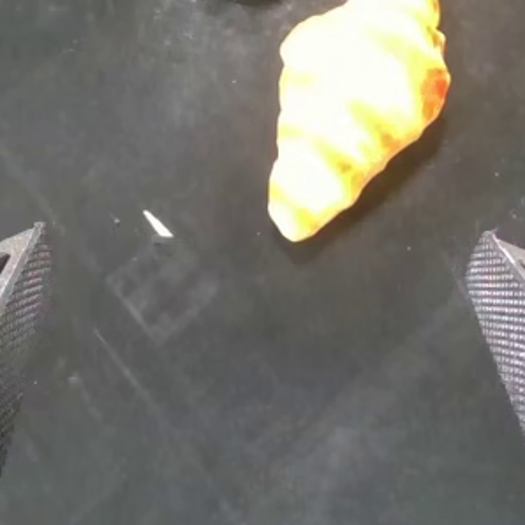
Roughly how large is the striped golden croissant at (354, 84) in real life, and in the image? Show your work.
True span ≈ 12.0 cm
Edges: (273, 168), (437, 0)
Span in the image = sqrt((437 - 273)^2 + (168 - 0)^2) = 235 px
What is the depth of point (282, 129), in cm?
28.7
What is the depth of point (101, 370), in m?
0.307
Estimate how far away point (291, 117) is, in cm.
28.2
